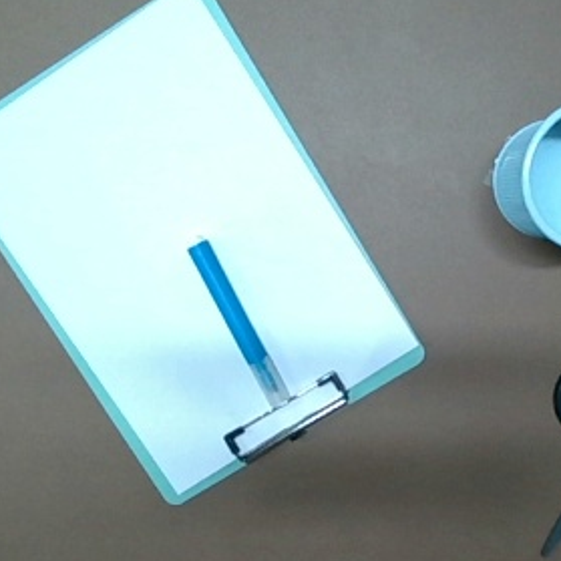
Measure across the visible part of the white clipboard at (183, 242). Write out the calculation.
Real size: about 21.9 cm
Opposite edges: (50, 322), (312, 165)
Size in pixels = sqrt((312 - 50)^2 + (322 - 165)^2) = 305 px
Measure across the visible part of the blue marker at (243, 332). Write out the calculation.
Real size: about 12.9 cm
Opposite edges: (197, 245), (282, 404)
Size in pixels = sqrt((282 - 197)^2 + (404 - 245)^2) = 180 px
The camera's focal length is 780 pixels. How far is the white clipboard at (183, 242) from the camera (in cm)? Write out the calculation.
Depth = focal length * real size / size in pixels = 780 * 21.9 / 305 = 56.0 cm
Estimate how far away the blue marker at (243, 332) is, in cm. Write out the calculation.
Depth = focal length * real size / size in pixels = 780 * 12.9 / 180 = 55.9 cm
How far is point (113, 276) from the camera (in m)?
0.555
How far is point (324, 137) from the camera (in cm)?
54.2
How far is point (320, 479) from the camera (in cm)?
57.9
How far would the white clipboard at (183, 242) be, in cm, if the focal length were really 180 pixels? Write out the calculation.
Depth = focal length * real size / size in pixels = 180 * 21.9 / 305 = 12.9 cm
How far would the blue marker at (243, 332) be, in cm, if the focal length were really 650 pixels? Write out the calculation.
Depth = focal length * real size / size in pixels = 650 * 12.9 / 180 = 46.6 cm
